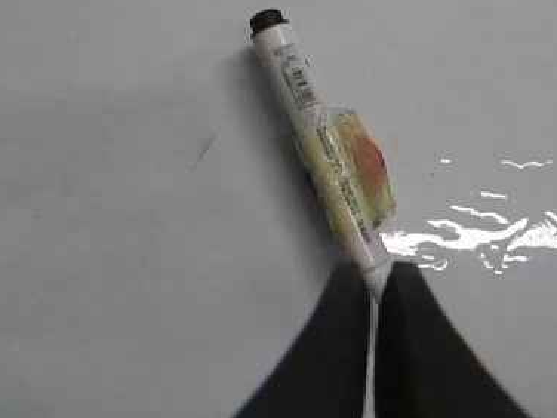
Q1. How far ahead along the tool axis is the marker at (x=342, y=160) from the TCP? (Unit: inches) Answer in JSON.
A1. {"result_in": 5.9}

Q2. For alignment with the marker at (x=342, y=160), what lateral step should the arm take? (Unit: inches) Answer in JSON. Count right as positive.
A2. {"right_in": -0.4}

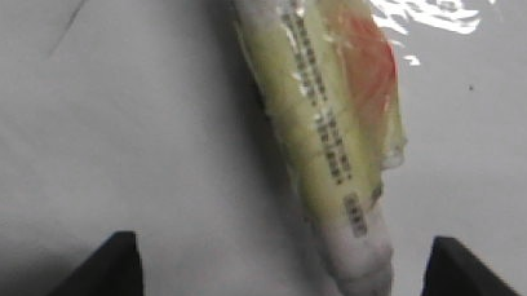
Q3. How far ahead along the tool axis is the marker at (x=319, y=58) from the TCP? (Unit: inches) Answer in JSON.
A3. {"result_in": 0.8}

Q4. For alignment with the marker at (x=319, y=58), what lateral step should the arm take? (Unit: inches) Answer in JSON. Use signs: + is right.
A4. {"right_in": 0.3}

